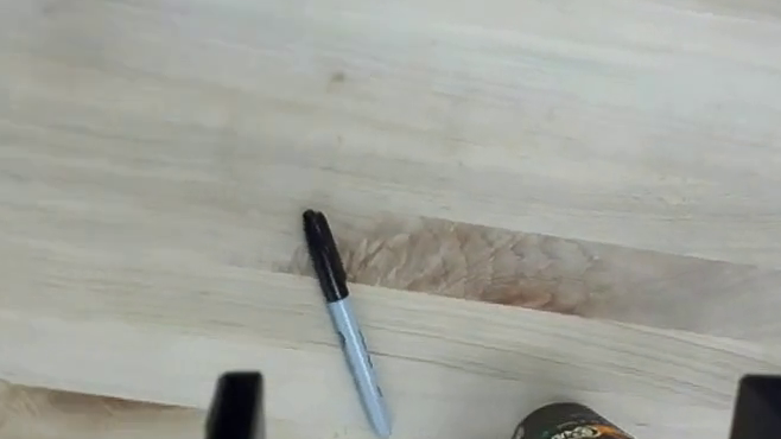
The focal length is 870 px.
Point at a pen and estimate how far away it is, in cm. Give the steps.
Pixel: (318, 233)
Opposite edges: (310, 210), (382, 437)
Apparent span = √((382 − 310)² + (437 − 210)²) = 238 px
True span ≈ 13.5 cm
Distance from the camera = focal length × true span / apparent span = 870 × 13.5 / 238 = 49.3 cm
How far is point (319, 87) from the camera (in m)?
0.45
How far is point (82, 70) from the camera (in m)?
0.45
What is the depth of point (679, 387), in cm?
50.1
